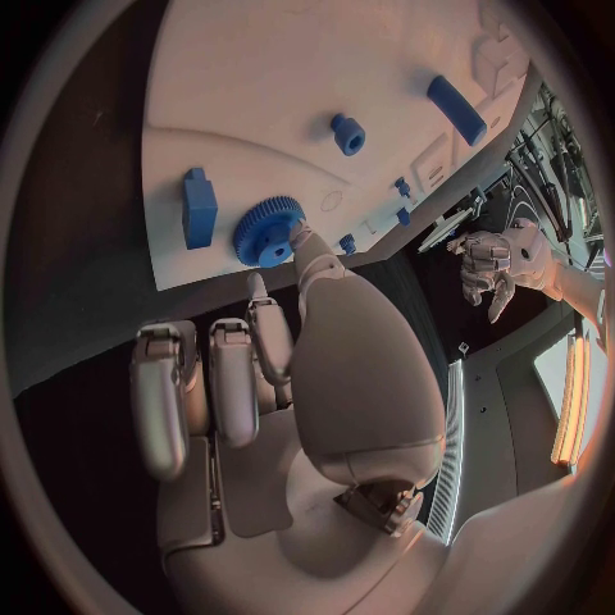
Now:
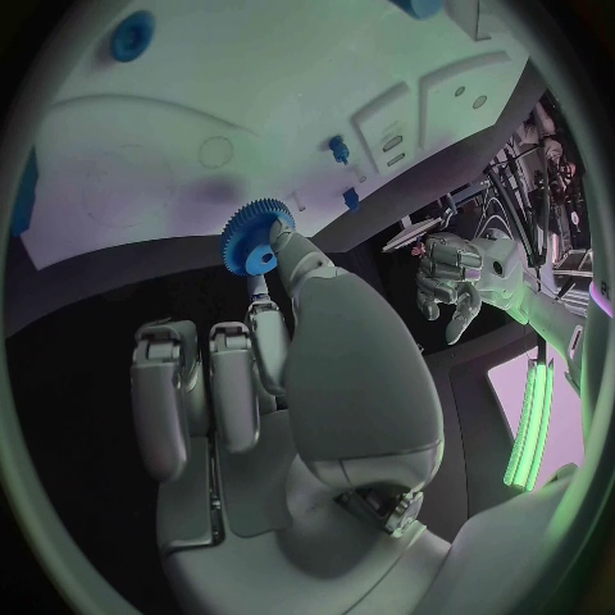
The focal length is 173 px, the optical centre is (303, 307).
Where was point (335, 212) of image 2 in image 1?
[389, 228]
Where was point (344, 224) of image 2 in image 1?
[392, 235]
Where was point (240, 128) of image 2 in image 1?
[350, 184]
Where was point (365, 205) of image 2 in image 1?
[412, 218]
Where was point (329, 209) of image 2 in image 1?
[385, 227]
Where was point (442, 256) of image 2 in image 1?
[479, 254]
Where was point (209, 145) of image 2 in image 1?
[330, 196]
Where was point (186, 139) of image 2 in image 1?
[319, 192]
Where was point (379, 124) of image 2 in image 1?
[429, 165]
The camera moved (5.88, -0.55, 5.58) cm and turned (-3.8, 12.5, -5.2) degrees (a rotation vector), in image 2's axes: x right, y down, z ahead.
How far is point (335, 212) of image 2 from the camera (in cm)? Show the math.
In image 1: (389, 228)
Lens distortion: too large to triangulate
Estimated depth ≈ 27.3 cm
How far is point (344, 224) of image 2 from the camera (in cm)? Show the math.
In image 1: (392, 235)
Lens distortion: too large to triangulate
Estimated depth ≈ 36.9 cm
